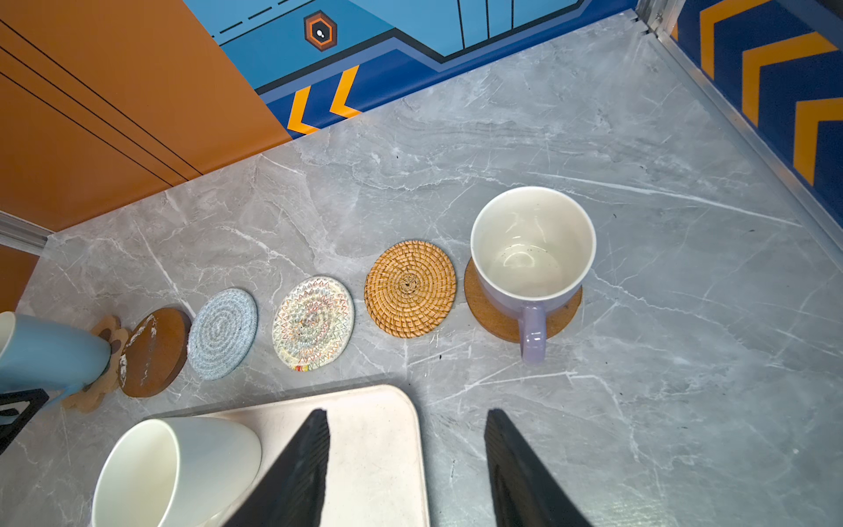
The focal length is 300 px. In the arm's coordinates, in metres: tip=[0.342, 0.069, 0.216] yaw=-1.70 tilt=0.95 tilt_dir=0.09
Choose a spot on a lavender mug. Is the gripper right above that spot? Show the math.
Lavender mug: at (534, 238)
Going straight down, the gripper lands at: (474, 413)
Offset right in the image ≈ 0.074 m
Offset up in the image ≈ 0.139 m
Image right, in the arm's axes = (cos(yaw), sin(yaw)) = (cos(-1.70), sin(-1.70)) = (-0.129, -0.992)
Image up, in the arm's axes = (-sin(yaw), cos(yaw)) = (0.992, -0.129)
Move = offset right × image right + offset up × image up = 0.074 × (-0.129, -0.992) + 0.139 × (0.992, -0.129) = (0.128, -0.091) m
Target = tip + move = (0.342, 0.069) + (0.128, -0.091) = (0.470, -0.022) m
Distance to move = √(0.128² + (-0.091)²) = 0.157 m
Lined up (within 0.02 m)? 0.157 ≥ 0.02, so no
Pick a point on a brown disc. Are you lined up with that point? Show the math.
Brown disc: at (411, 280)
Going straight down, the gripper lands at: (474, 413)
Offset right in the image ≈ -0.058 m
Offset up in the image ≈ 0.127 m
Image right, in the arm's axes = (cos(yaw), sin(yaw)) = (cos(-1.70), sin(-1.70)) = (-0.129, -0.992)
Image up, in the arm's axes = (-sin(yaw), cos(yaw)) = (0.992, -0.129)
Move = offset right × image right + offset up × image up = -0.058 × (-0.129, -0.992) + 0.127 × (0.992, -0.129) = (0.133, 0.041) m
Target = tip + move = (0.342, 0.069) + (0.133, 0.041) = (0.475, 0.110) m
Distance to move = √(0.133² + 0.041²) = 0.139 m
Lined up (within 0.02 m)? 0.139 ≥ 0.02, so no
